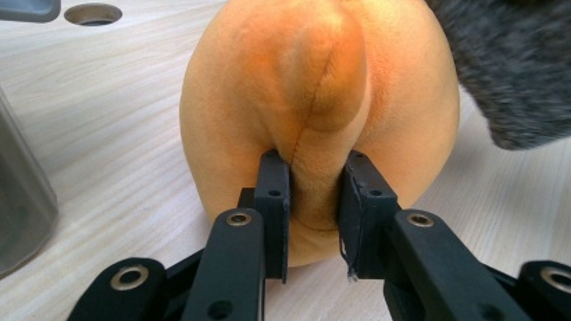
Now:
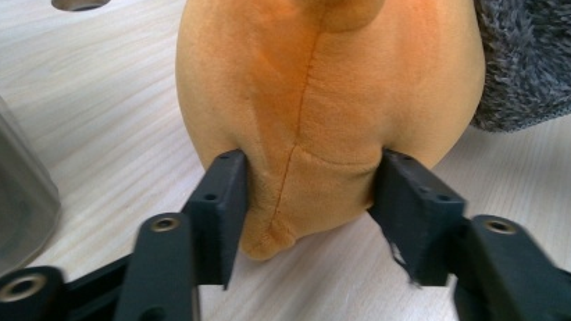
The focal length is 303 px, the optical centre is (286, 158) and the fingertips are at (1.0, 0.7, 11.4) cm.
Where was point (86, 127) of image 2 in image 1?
[88, 138]
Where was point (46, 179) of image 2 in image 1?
[47, 186]
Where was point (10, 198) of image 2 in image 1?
[10, 201]
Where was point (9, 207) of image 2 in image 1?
[8, 210]
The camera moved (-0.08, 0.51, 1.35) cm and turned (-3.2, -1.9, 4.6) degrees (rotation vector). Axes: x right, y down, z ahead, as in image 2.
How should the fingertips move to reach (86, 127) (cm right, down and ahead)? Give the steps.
Match in image 1: (88, 138)
Lens distortion: small, but the shift is too small to rely on once the turn is undone
Depth ≈ 17.8 cm
Right of the camera ≈ -11.9 cm
Down from the camera ≈ -1.9 cm
Offset = (right, down, depth) − fingertips = (-11.9, -1.9, 17.8) − (1.0, 0.7, 11.4) = (-12.9, -2.6, 6.4) cm
Between the fingers? no
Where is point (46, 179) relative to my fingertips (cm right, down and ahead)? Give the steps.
Match in image 1: (47, 186)
Lens distortion: small
Corrected for the turn = (47, 186) rotated by (3.2, 1.9, -4.6) degrees = (66, 187)
Parallax in x = 66 − 46 = 20 px
Pixels from centre = 66 − 286 = -220 px
Depth = (focal length × move right − pixels from centre × move ahead) / parallax = (303 × (-0.08) − (-220) × 1.35) / 20 = (-24.24 − (-297)) / 20 = 272.76 / 20 = 13.6 cm
Right of the camera ≈ -10.9 cm
Down from the camera ≈ 1.0 cm
Offset = (right, down, depth) − fingertips = (-10.9, 1.0, 13.6) − (1.0, 0.7, 11.4) = (-11.9, 0.3, 2.2) cm
Between the fingers? no
